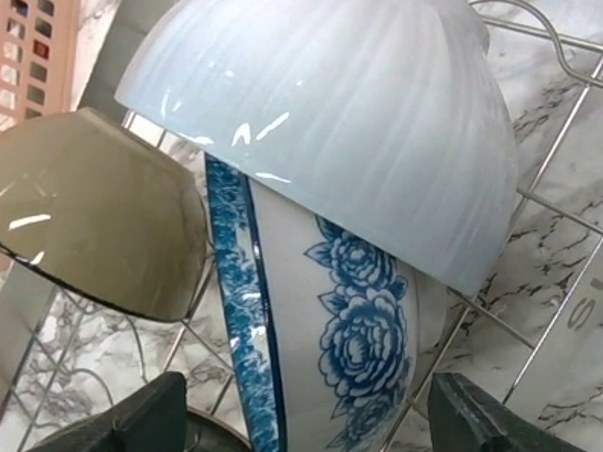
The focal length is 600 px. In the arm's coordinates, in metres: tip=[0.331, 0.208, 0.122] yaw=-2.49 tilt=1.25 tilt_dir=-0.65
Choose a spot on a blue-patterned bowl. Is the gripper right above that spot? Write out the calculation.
Blue-patterned bowl: pixel (322, 308)
Going straight down, the gripper lands at: (492, 414)
Offset right in the picture ~ 0.018 m, ignoring height (the point only appears left of the landing spot because of the viewpoint)
Offset up in the picture ~ 0.012 m
Picture right, in the arm's axes = (cos(yaw), sin(yaw)) = (cos(-2.49), sin(-2.49)) = (-0.795, -0.606)
Picture up, in the arm's axes = (-sin(yaw), cos(yaw)) = (0.606, -0.795)
Move = offset right * picture right + offset up * picture up = 0.018 * (-0.795, -0.606) + 0.012 * (0.606, -0.795) = (-0.007, -0.020) m
Goal = tip + move = (0.331, 0.208) + (-0.007, -0.020) = (0.324, 0.188) m
Length of the move = sqrt((-0.007)**2 + (-0.020)**2) = 0.021 m
Lined up (within 0.02 m)? 0.021 >= 0.02, so no
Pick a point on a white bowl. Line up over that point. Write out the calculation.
White bowl: pixel (331, 75)
Going straight down, the gripper lands at: (492, 414)
Offset right in the picture ~ 0.028 m, ignoring height (the point only appears left of the landing spot because of the viewpoint)
Offset up in the picture ~ 0.062 m
Picture right, in the arm's axes = (cos(yaw), sin(yaw)) = (cos(-2.49), sin(-2.49)) = (-0.795, -0.606)
Picture up, in the arm's axes = (-sin(yaw), cos(yaw)) = (0.606, -0.795)
Move = offset right * picture right + offset up * picture up = 0.028 * (-0.795, -0.606) + 0.062 * (0.606, -0.795) = (0.015, -0.066) m
Goal = tip + move = (0.331, 0.208) + (0.015, -0.066) = (0.346, 0.142) m
Length of the move = sqrt(0.015**2 + (-0.066)**2) = 0.068 m
Already lined up (within 0.02 m)? 0.068 >= 0.02, so no
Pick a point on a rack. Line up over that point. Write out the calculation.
Rack: pixel (548, 349)
Going straight down, the gripper lands at: (492, 414)
Offset right in the picture ~ 0.047 m
Offset up in the picture ~ 0.008 m
Picture right, in the arm's axes = (cos(yaw), sin(yaw)) = (cos(-2.49), sin(-2.49)) = (-0.795, -0.606)
Picture up, in the arm's axes = (-sin(yaw), cos(yaw)) = (0.606, -0.795)
Move = offset right * picture right + offset up * picture up = 0.047 * (-0.795, -0.606) + 0.008 * (0.606, -0.795) = (-0.033, -0.035) m
Goal = tip + move = (0.331, 0.208) + (-0.033, -0.035) = (0.298, 0.173) m
Length of the move = sqrt((-0.033)**2 + (-0.035)**2) = 0.048 m
Already lined up (within 0.02 m)? 0.048 >= 0.02, so no
